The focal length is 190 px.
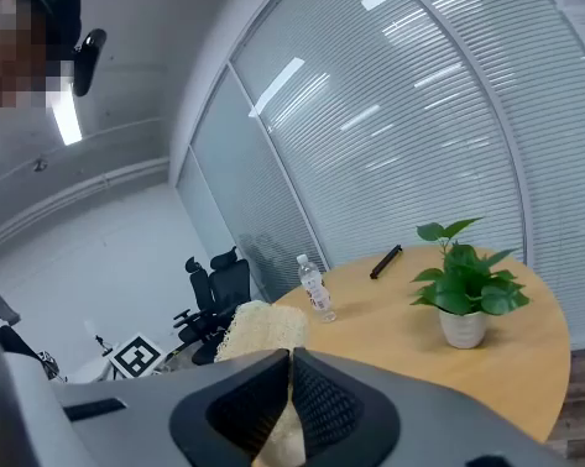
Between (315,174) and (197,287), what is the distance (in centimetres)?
188.5

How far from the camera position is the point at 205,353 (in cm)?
112.9

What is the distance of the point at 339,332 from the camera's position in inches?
18.34

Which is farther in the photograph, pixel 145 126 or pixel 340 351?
pixel 145 126

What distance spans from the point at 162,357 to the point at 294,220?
1177 mm

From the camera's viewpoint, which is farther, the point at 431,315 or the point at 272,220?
the point at 272,220

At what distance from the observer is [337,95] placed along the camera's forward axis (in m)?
0.833

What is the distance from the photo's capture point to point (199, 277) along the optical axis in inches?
80.73

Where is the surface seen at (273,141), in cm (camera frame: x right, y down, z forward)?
(-12.3, -61.6, 120.1)

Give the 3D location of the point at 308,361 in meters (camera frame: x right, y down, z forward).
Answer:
(0.008, 0.067, 0.085)

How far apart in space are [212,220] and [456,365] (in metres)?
2.467

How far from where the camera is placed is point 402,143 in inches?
28.26

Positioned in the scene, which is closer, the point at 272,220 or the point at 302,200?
the point at 302,200

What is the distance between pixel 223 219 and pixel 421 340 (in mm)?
2074

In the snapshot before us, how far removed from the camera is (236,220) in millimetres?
1874

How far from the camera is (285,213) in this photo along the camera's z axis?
1370mm

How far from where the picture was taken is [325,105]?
891 millimetres
